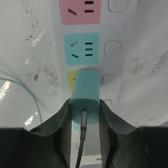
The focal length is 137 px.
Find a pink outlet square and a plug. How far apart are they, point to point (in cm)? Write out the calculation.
Pink outlet square: at (80, 11), depth ≈ 13.9 cm
Plug: at (85, 87), depth ≈ 14.3 cm
Difference in the image plane ≈ 7.8 cm
Depth difference = 14.3 − 13.9 = 0.4 cm
Straight-line distance = √(difference in the image plane² + depth difference²) = √(7.8² + 0.4²) = 7.8 cm
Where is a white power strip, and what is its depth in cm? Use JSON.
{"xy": [118, 31], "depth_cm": 15.9}
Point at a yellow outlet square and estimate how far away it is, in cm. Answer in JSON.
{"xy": [70, 77], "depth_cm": 19.2}
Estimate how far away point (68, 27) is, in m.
0.149
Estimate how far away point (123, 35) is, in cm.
16.2
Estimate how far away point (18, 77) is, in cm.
18.6
